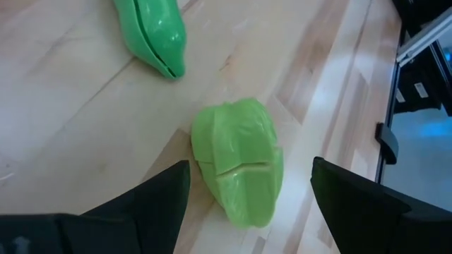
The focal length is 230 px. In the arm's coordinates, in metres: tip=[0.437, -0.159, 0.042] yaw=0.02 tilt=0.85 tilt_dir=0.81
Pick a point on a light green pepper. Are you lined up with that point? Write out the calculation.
Light green pepper: pixel (240, 169)
Spot straight below the gripper: (242, 169)
Gap right in the image ≈ -0.001 m
Gap up in the image ≈ 0.000 m
Image right, in the arm's axes = (cos(yaw), sin(yaw)) = (cos(0.02), sin(0.02)) = (1.000, 0.020)
Image up, in the arm's axes = (-sin(yaw), cos(yaw)) = (-0.020, 1.000)
Move = gap right × image right + gap up × image up = -0.001 × (1.000, 0.020) + 0.000 × (-0.020, 1.000) = (-0.001, 0.000) m
Goal = tip + move = (0.437, -0.159) + (-0.001, 0.000) = (0.436, -0.159) m
Distance to move = √((-0.001)² + 0.000²) = 0.001 m
Lined up (within 0.02 m)? 0.001 < 0.02, so yes
